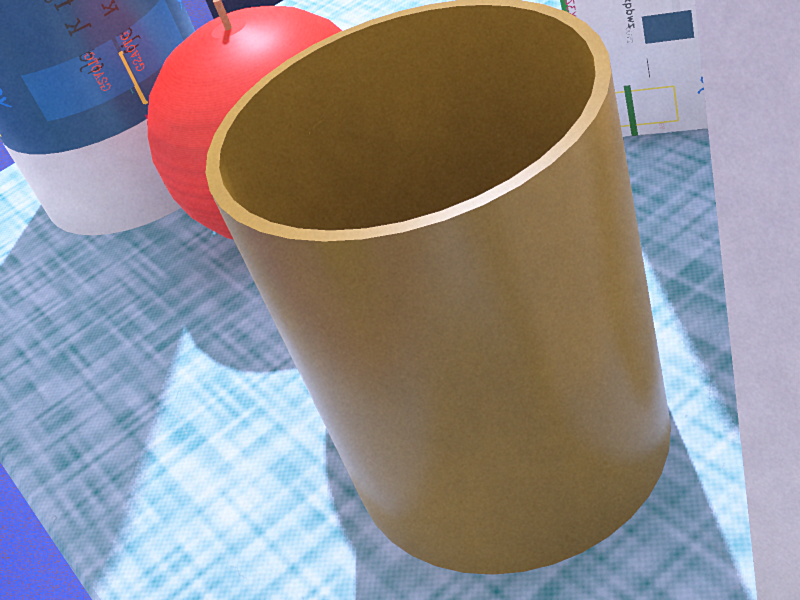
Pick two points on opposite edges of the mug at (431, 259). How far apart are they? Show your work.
Actual size ≈ 13.5 cm
Endpoints: (390, 14), (485, 573)
Size in pixels = sqrt((485 - 390)^2 + (573 - 14)^2) = 567 px
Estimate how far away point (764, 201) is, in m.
0.14
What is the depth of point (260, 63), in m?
0.33
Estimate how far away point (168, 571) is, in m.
0.28
